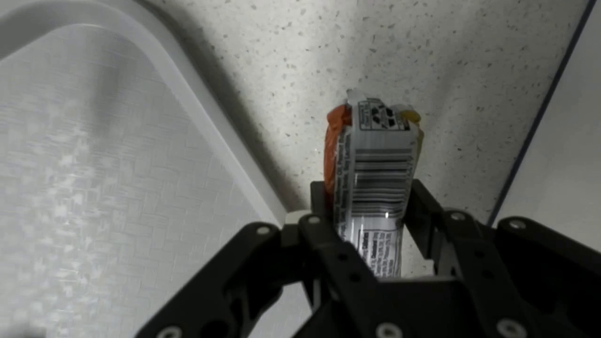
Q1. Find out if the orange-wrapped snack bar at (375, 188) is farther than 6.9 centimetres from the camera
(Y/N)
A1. Y

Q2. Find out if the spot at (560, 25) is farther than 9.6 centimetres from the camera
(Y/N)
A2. Y

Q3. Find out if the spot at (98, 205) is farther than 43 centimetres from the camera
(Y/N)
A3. N

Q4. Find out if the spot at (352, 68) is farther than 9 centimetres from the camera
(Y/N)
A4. Y

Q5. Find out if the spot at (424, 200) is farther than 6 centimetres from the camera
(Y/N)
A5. Y

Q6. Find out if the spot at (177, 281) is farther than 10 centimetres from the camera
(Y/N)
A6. Y

